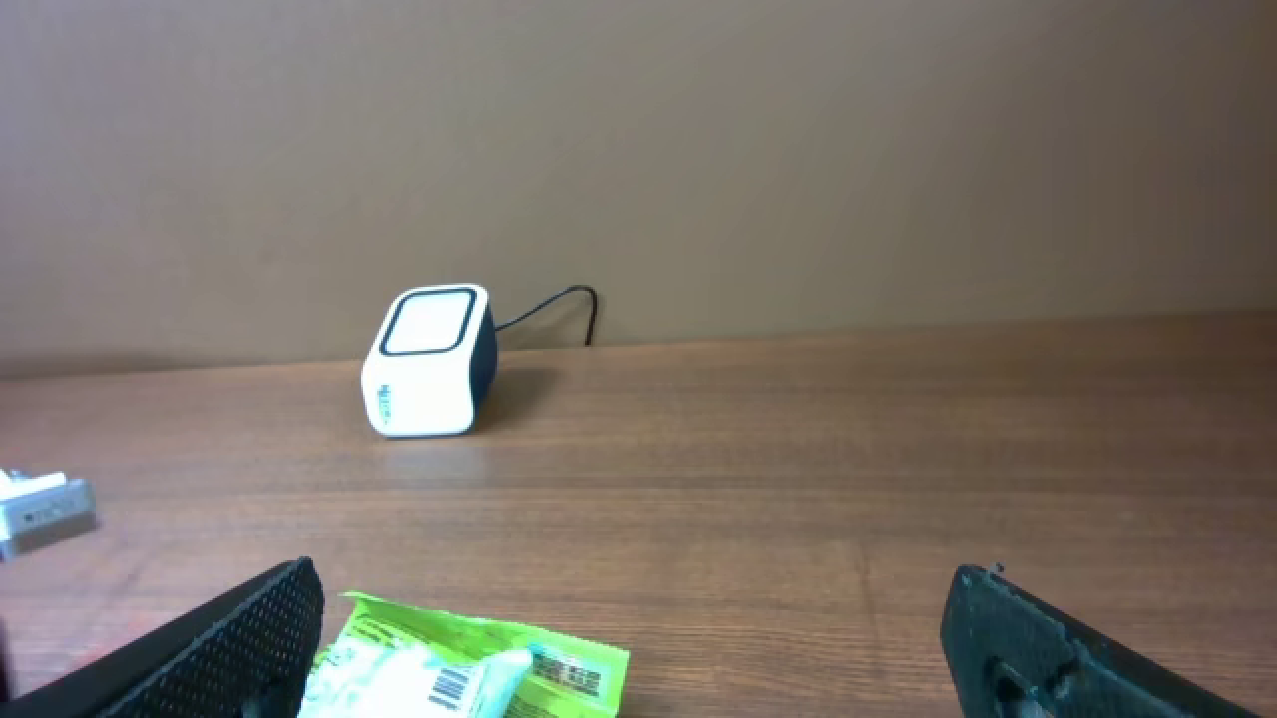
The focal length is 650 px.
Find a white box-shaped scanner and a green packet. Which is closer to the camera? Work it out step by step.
White box-shaped scanner: pixel (431, 356), depth ≈ 50.4 cm
Green packet: pixel (569, 689), depth ≈ 26.5 cm
Comparison: 26.5 < 50.4
Closer: green packet
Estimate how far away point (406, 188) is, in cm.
60.0
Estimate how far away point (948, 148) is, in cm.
52.9
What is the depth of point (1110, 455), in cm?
39.8
